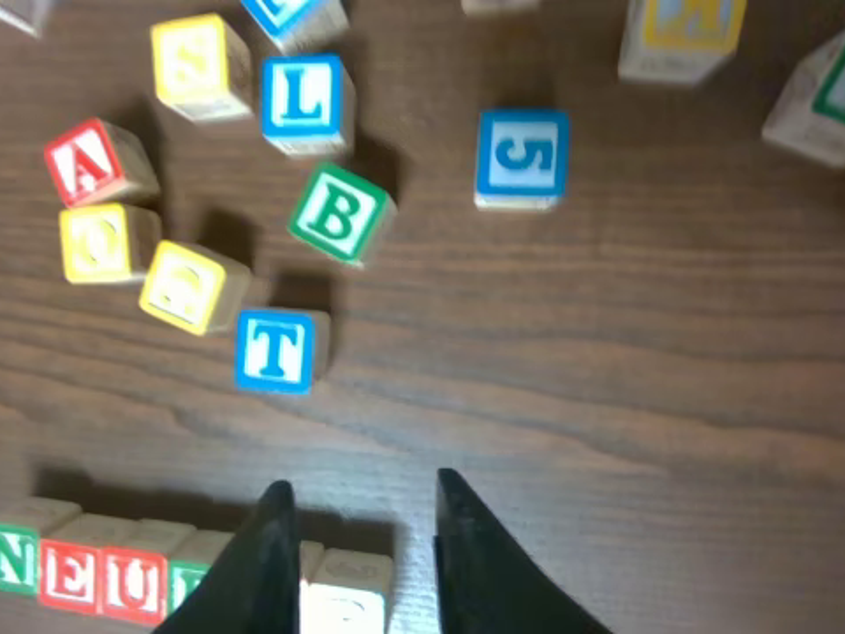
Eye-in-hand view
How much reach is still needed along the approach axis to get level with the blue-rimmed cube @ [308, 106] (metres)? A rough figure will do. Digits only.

0.16

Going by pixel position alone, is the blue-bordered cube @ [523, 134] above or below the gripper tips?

above

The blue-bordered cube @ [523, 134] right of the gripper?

yes

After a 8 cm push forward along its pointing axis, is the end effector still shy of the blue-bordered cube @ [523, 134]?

yes

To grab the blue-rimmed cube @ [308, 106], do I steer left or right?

left

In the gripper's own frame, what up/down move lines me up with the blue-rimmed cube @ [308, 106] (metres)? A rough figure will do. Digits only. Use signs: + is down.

-0.05

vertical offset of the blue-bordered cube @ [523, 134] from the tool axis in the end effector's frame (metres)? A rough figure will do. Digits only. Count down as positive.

-0.05

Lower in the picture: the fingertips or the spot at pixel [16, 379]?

the fingertips

